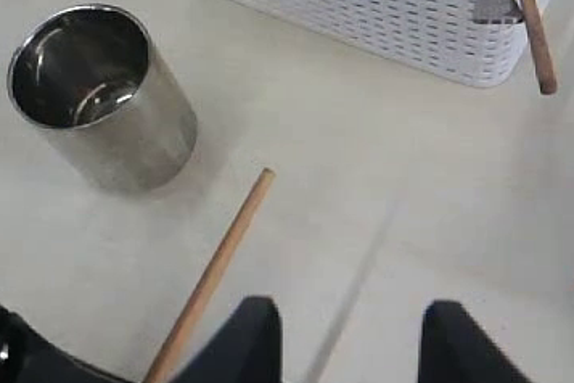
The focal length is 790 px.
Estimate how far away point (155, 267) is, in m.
0.396
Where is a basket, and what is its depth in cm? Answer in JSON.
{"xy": [407, 18], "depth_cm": 37.7}
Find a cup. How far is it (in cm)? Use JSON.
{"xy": [90, 79], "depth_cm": 39.8}
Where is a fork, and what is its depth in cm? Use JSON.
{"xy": [497, 7], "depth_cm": 30.5}
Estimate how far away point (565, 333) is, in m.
0.352
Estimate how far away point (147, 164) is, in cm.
38.4
